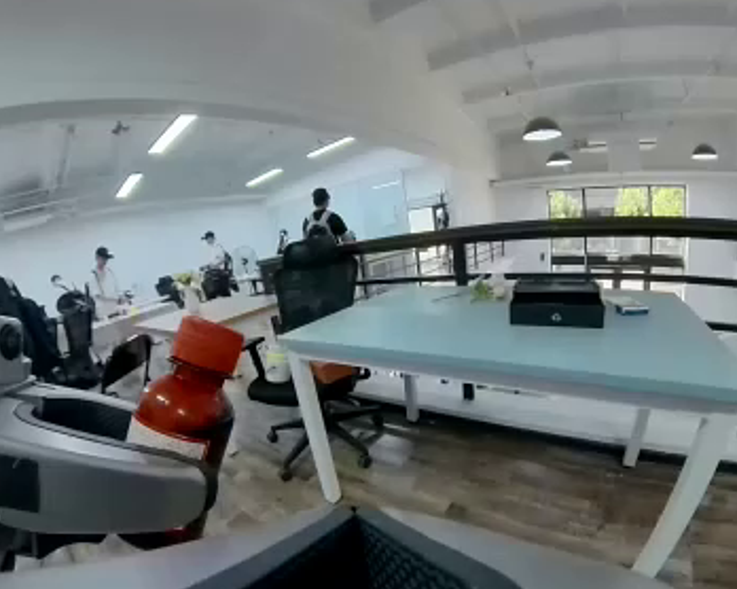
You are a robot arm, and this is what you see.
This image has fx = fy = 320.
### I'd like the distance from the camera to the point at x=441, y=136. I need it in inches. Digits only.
172.4

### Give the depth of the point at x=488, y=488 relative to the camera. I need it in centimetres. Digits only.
111.5

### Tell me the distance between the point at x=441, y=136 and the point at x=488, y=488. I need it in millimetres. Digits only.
4485

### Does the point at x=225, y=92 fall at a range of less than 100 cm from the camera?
No

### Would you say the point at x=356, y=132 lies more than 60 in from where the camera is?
Yes

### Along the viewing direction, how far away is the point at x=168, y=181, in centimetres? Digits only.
428.3

